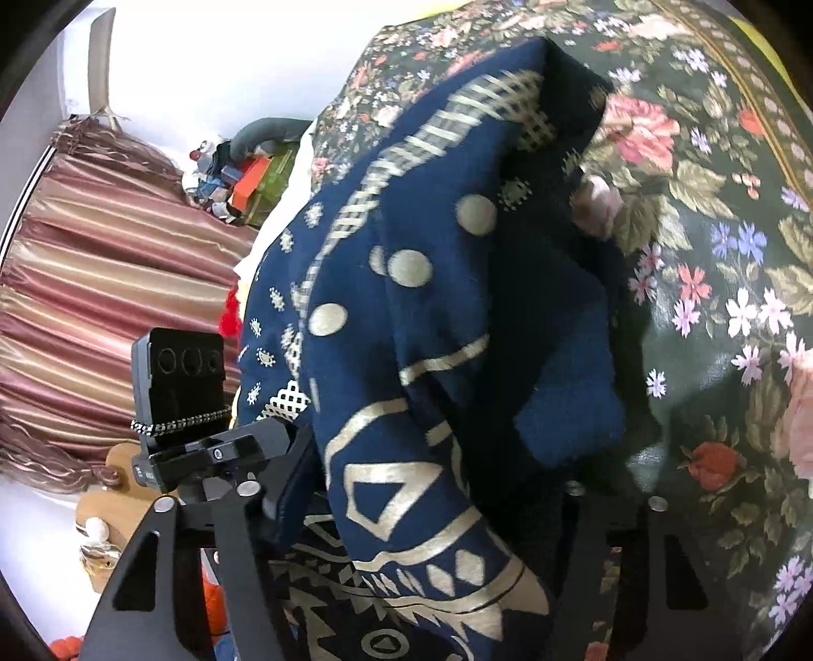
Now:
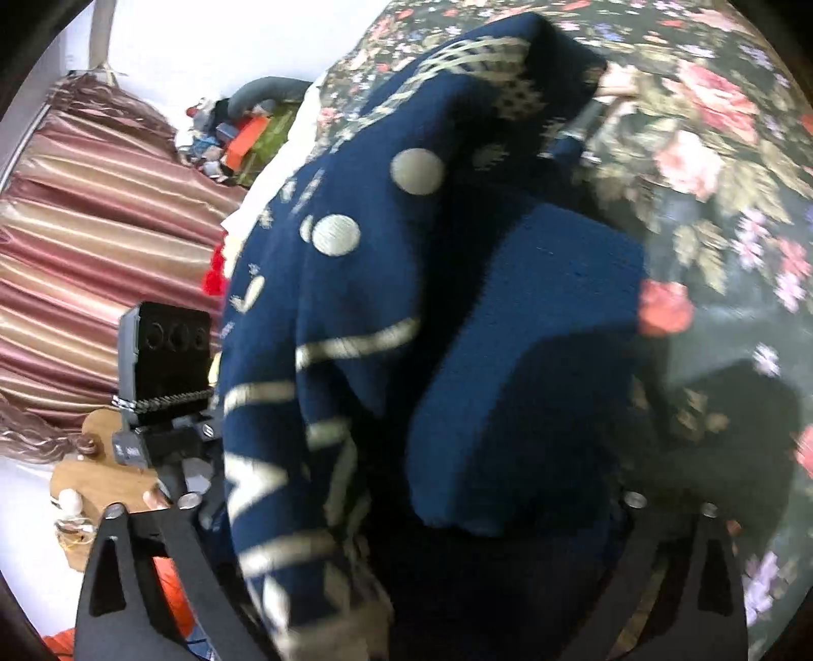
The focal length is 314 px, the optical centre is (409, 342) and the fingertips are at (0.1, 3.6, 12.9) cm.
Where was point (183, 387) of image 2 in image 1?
[199, 409]
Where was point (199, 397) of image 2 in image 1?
[215, 418]
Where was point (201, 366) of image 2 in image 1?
[215, 389]
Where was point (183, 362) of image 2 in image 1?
[198, 386]
